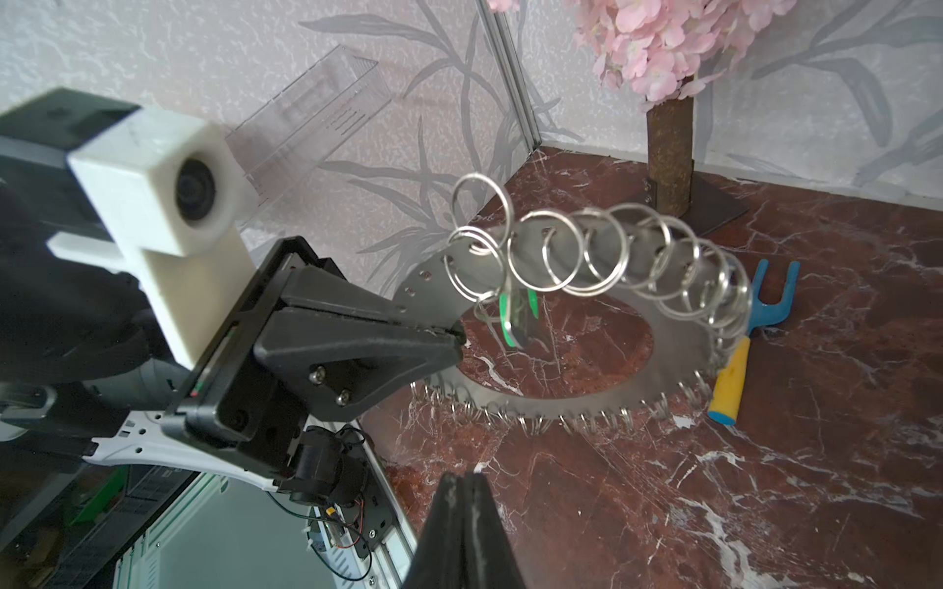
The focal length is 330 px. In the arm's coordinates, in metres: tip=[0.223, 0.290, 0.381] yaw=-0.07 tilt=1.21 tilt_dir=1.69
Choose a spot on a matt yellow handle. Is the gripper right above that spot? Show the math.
Matt yellow handle: pixel (728, 389)
Where the gripper would land: (622, 567)
Gap right in the picture ≈ 0.157 m
Gap up in the picture ≈ 0.143 m
Picture right, in the arm's axes = (cos(yaw), sin(yaw)) = (cos(-0.07), sin(-0.07)) = (0.998, -0.070)
Picture up, in the arm's axes = (-sin(yaw), cos(yaw)) = (0.070, 0.998)
Move = gap right · picture right + gap up · picture up = 0.157 · (0.998, -0.070) + 0.143 · (0.070, 0.998) = (0.167, 0.132) m
Goal = tip + move = (0.223, 0.290) + (0.167, 0.132) = (0.390, 0.422) m
Length of the move = √(0.167² + 0.132²) = 0.213 m
Lined up (within 0.02 m)? 0.213 ≥ 0.02, so no
